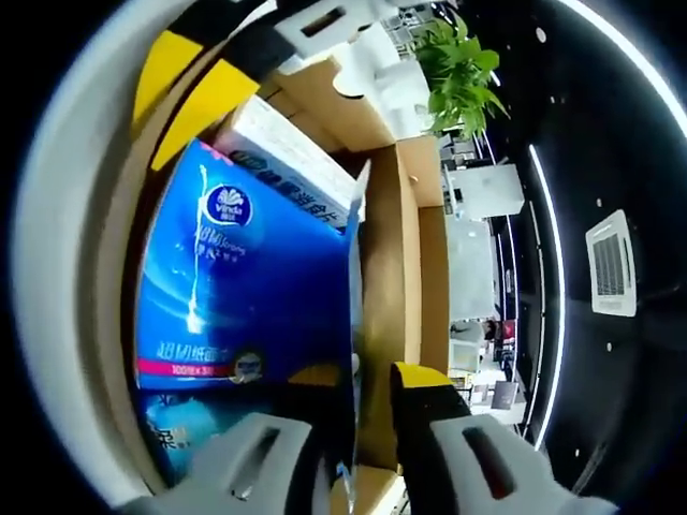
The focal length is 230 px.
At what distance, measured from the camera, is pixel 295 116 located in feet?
0.46

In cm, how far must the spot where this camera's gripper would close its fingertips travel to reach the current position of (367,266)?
6.7

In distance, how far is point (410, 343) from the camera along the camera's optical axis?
0.586 feet

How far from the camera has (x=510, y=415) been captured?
3.34 metres

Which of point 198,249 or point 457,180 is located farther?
point 457,180

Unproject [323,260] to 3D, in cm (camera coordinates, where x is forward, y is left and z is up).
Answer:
(13.1, 2.1, 0.1)

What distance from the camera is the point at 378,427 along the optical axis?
14.1 cm

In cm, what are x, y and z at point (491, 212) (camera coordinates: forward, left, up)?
(432.7, -289.3, 108.9)

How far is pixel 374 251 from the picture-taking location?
171 millimetres

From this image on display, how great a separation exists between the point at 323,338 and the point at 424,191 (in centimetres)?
23.1

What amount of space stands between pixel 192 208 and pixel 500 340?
336.2 centimetres

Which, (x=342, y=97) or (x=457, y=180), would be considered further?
(x=457, y=180)

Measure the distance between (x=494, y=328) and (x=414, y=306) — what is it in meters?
2.92

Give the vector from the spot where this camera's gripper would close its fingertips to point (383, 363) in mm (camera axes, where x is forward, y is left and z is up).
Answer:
(24, -6, -18)

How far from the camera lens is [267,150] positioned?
8.9cm

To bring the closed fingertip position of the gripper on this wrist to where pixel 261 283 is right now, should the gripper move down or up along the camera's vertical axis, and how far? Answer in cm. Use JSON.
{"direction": "up", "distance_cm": 4.6}

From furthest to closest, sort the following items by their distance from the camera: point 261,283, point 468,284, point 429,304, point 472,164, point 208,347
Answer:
point 472,164
point 468,284
point 429,304
point 261,283
point 208,347

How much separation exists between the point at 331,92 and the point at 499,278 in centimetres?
536.7

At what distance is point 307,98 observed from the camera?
0.13 meters

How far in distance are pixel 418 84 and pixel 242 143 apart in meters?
0.57

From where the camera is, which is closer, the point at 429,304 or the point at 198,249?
the point at 198,249

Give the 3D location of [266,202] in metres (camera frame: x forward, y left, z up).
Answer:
(0.095, 0.043, 0.028)

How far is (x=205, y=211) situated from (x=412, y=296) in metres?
0.18

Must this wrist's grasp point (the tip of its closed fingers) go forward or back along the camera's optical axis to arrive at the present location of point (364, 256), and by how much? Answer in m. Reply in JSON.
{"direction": "forward", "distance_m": 0.045}

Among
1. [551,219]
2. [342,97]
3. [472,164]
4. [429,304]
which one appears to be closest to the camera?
[342,97]

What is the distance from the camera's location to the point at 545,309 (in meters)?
3.43

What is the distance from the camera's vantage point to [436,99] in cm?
42.5
